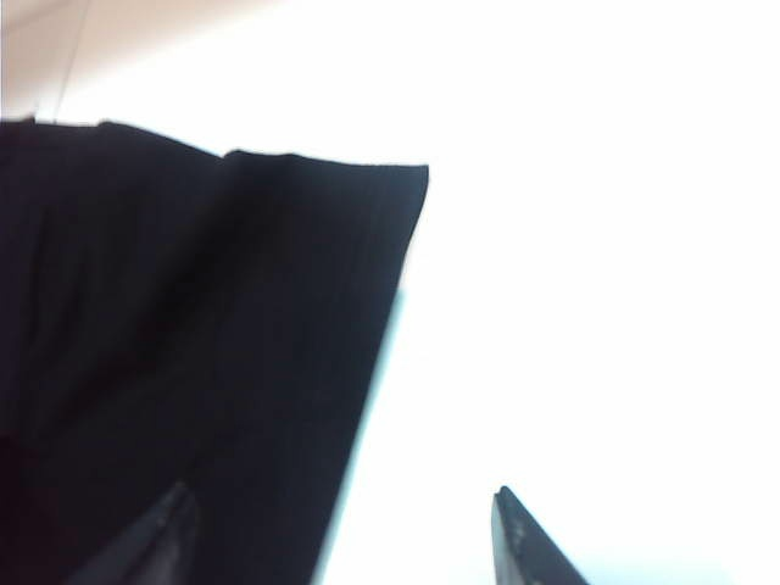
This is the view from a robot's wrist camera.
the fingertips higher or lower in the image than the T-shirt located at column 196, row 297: lower
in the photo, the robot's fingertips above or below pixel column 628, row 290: below
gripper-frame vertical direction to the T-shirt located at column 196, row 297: down
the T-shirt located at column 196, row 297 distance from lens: 193 mm
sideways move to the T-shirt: 63 mm left
